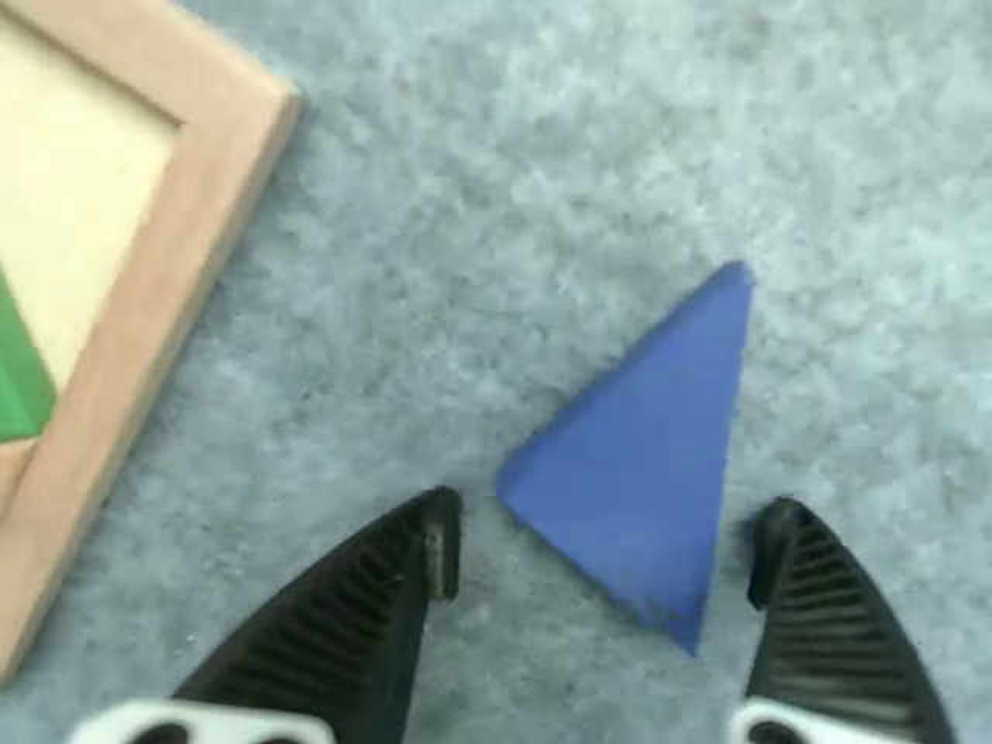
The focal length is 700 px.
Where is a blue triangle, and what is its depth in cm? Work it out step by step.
Position in the image: (617, 484)
Endpoints: (539, 432), (726, 459)
Size in the image = sqrt((726 - 539)^2 + (459 - 432)^2) = 189 px
Actual size ≈ 2.8 cm
Depth = focal length * actual size / size in the image = 700 * 2.8 / 189 = 10.4 cm
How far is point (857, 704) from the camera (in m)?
0.076
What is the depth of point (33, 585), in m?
0.112
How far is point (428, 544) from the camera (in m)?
0.105
